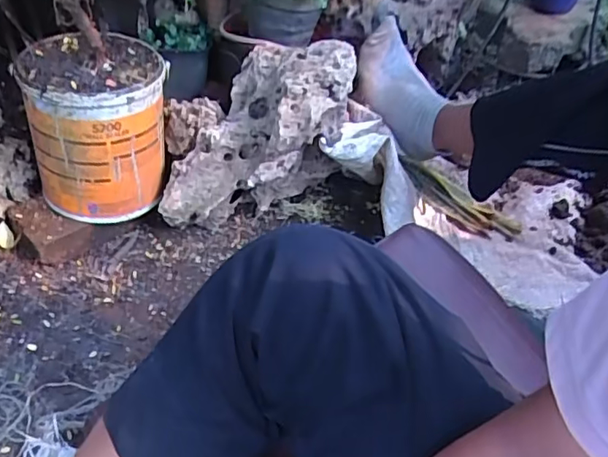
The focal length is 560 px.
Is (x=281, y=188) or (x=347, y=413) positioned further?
(x=281, y=188)

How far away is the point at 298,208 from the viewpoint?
2.882ft

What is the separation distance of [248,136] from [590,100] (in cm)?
40.2

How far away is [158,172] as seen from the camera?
2.566ft

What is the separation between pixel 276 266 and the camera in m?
0.417

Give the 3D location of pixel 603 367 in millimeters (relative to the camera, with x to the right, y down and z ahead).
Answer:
(155, 73, 304)

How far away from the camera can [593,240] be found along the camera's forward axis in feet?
2.971

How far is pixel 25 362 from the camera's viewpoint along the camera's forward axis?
63.5 centimetres

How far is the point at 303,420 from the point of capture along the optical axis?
15.92 inches

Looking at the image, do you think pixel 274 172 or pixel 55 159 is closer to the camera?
pixel 55 159

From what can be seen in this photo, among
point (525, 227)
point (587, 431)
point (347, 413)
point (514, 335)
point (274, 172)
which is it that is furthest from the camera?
point (525, 227)

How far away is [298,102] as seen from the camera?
71.8 centimetres

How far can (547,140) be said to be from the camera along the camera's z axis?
677 mm

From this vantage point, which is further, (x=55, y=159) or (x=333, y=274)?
(x=55, y=159)

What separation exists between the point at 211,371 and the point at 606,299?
264 mm

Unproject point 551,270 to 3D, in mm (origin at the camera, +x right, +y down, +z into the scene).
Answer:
(356, 63, 850)

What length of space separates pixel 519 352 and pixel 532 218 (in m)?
0.323

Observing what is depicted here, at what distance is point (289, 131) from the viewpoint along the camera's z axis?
71.8 centimetres

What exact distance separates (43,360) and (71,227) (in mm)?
194

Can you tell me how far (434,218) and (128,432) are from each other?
60.9cm

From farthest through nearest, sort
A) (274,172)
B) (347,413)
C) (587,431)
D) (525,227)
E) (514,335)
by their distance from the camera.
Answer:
(525,227) → (274,172) → (514,335) → (347,413) → (587,431)

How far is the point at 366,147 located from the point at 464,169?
283mm

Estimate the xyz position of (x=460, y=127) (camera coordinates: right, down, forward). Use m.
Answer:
(0.240, -0.153, 0.912)
